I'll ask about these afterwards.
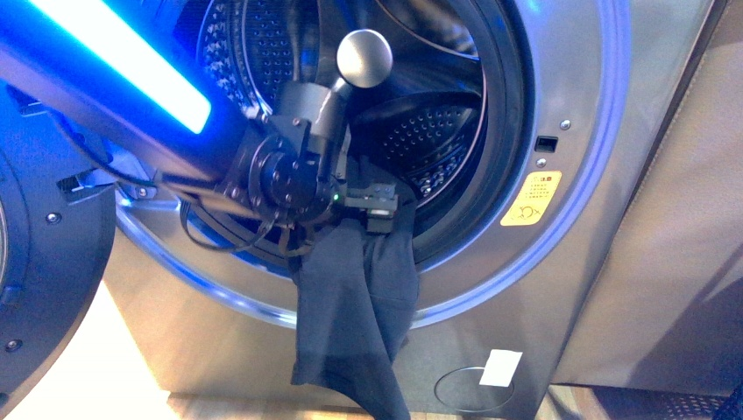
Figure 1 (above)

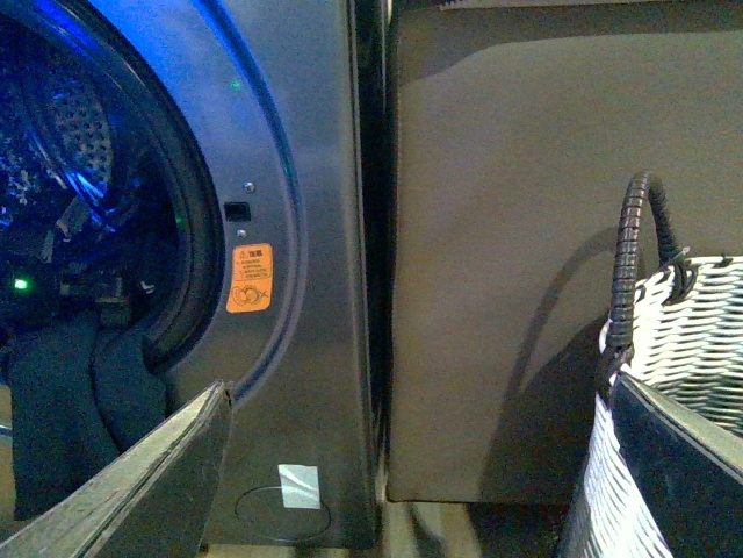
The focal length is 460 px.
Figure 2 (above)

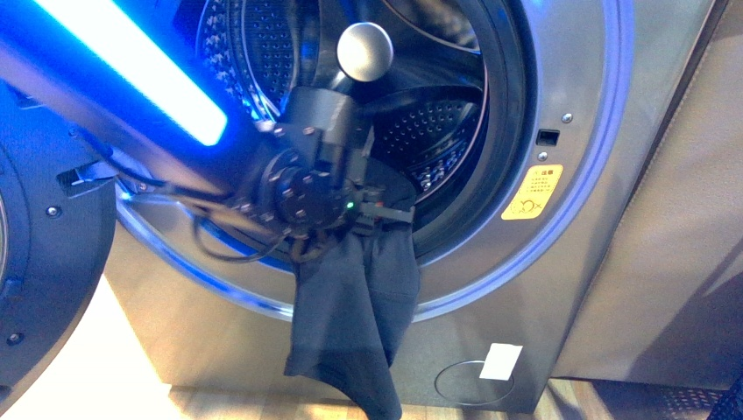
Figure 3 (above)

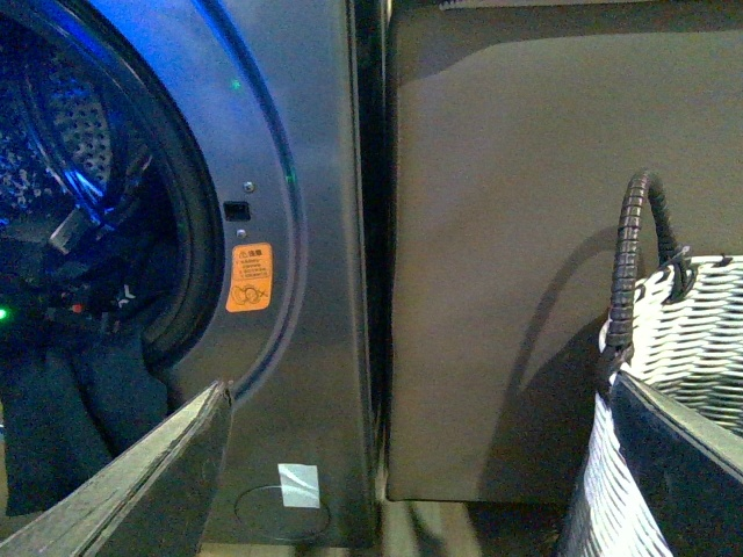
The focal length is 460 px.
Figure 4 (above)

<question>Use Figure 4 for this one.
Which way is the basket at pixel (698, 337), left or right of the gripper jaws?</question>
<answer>Right.</answer>
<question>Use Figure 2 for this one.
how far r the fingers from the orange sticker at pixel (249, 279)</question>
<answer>About 25.8 cm.</answer>
